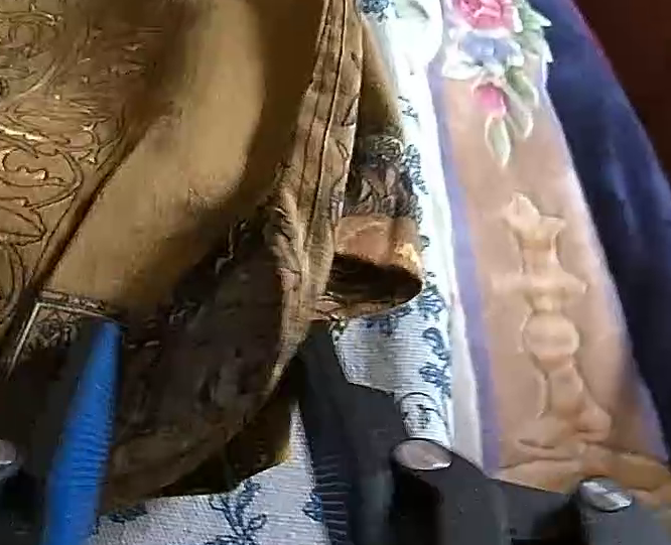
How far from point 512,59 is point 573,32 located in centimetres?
18.9

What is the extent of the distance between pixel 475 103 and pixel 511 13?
0.247 m

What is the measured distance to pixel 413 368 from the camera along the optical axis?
24.7 centimetres

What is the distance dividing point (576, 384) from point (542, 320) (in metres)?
0.069

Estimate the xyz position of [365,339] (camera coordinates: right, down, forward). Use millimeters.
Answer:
(12, 27, 249)

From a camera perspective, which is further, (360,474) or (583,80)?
(583,80)

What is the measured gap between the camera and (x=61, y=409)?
0.278ft

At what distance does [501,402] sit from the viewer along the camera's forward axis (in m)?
0.525

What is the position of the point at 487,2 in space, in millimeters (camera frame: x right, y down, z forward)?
(239, -385, 853)

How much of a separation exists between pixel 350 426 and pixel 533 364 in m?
0.493

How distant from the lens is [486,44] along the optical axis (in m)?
0.789

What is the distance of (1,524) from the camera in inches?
2.60

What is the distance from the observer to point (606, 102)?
79.3 cm

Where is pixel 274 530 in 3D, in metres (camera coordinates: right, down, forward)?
(-0.017, 0.088, 0.201)

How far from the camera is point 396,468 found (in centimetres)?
8.4

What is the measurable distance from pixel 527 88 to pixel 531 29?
0.489 feet

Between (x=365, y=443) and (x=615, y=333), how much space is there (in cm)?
57.9

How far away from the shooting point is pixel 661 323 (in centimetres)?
62.7

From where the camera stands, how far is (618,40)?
4.675ft
